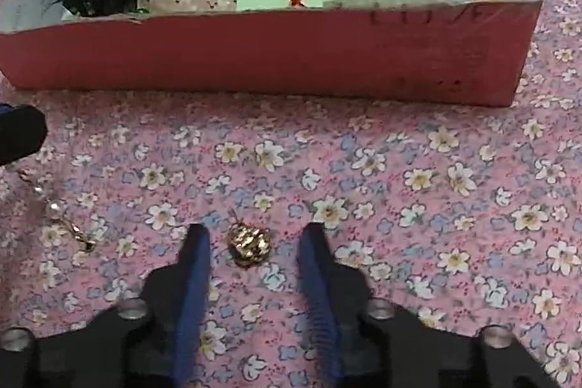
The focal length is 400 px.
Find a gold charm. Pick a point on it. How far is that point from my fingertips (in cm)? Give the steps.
Where the fingertips would meet: pixel (254, 244), depth ≈ 12.9 cm
Gold charm: pixel (249, 245), depth ≈ 12.1 cm
Forward = object depth − fingertip depth = 12.1 − 12.9 = -0.8 cm
Right of the fingertips ≈ -0.2 cm
Down from the fingertips ≈ -0.2 cm
Total distance = √(forward² + right² + down²) = √((-0.8)² + (-0.2)² + (-0.2)²) = 0.8 cm
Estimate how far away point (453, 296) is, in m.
0.096
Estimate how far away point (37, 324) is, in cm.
12.1
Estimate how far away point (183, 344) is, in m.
0.075
